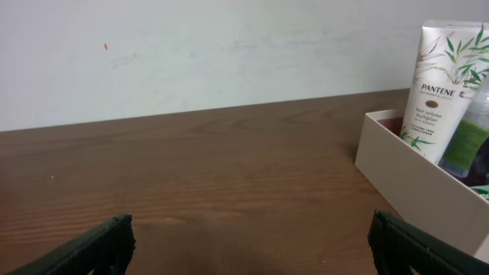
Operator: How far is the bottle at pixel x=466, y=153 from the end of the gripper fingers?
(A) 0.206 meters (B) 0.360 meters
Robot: B
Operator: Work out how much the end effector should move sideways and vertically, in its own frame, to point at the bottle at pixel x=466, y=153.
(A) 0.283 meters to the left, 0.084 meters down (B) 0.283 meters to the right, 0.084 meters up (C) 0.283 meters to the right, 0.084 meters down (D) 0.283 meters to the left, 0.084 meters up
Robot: C
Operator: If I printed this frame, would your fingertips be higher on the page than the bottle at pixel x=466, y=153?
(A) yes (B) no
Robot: B
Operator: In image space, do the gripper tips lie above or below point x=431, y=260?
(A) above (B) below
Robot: A
